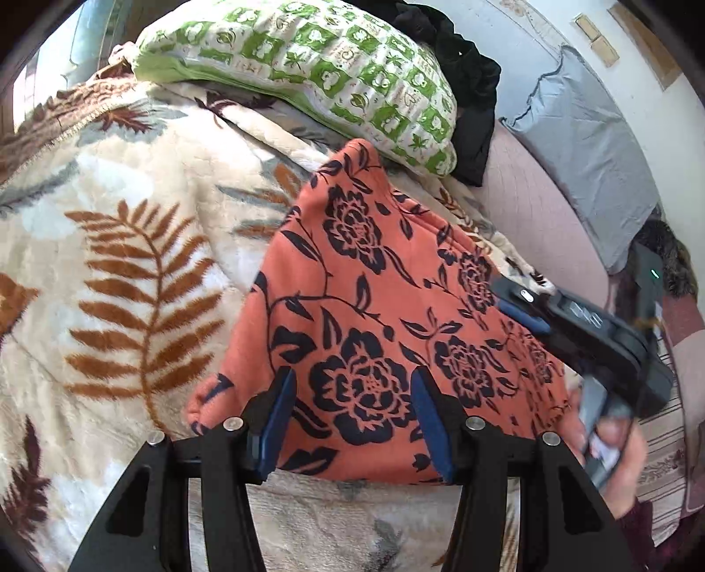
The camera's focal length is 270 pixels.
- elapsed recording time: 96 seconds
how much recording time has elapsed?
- 96 seconds
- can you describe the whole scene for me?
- a folded orange-red piece of fabric with dark flowers lies on a cream blanket with a leaf pattern, with a gripper's two fingers in front of it. a green and white pillow and some black cloth are behind it, and a grey cushion leans near the wall. on the right, a hand holds another dark gripper-like device.
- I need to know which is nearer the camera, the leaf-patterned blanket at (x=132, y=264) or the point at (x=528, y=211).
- The leaf-patterned blanket
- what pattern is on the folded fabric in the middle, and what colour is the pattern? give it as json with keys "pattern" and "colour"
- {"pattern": "flowers and leafy vines", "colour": "dark navy"}
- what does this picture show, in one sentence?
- a gripper reaching toward a folded orange-red floral cloth on a leaf-patterned blanket, with a hand holding another device on the right.
